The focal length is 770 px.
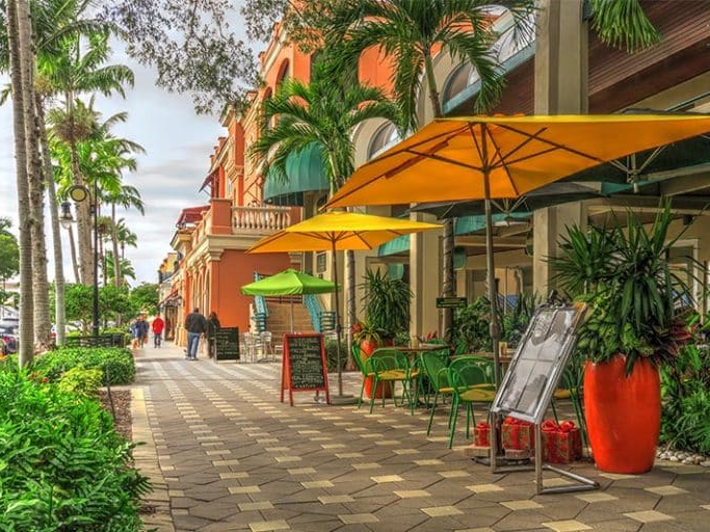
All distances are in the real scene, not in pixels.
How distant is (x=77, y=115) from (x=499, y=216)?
20.1m

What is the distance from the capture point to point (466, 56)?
11349mm

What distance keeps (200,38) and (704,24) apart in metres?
6.70

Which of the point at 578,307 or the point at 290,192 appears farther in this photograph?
the point at 290,192

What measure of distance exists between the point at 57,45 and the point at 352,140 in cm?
751

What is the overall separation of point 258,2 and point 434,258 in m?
8.21

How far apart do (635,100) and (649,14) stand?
3.13m

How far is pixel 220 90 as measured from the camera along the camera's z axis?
10.0 meters

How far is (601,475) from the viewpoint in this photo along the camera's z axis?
5.66 m

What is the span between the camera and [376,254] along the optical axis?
69.6 ft

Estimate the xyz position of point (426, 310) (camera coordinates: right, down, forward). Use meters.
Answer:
(1.53, 0.94, 16.44)

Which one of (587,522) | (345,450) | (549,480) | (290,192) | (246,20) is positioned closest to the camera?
(587,522)

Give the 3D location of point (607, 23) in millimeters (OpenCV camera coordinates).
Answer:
(2521, -2422, 7684)

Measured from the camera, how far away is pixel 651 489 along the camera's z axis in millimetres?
5226

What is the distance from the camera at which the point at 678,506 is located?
15.8 ft

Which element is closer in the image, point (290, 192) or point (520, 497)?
point (520, 497)

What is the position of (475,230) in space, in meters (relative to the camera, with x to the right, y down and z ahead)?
(2.21, -0.66, 14.12)

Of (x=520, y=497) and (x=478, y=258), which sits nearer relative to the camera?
(x=520, y=497)

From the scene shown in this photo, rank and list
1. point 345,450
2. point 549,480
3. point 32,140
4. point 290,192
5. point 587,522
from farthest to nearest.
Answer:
point 290,192 > point 32,140 > point 345,450 > point 549,480 > point 587,522

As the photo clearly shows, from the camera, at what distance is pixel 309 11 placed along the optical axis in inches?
403

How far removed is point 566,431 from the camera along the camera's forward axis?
6.15 meters

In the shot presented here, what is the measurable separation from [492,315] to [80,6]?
48.3 ft

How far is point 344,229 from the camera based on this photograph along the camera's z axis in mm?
9570
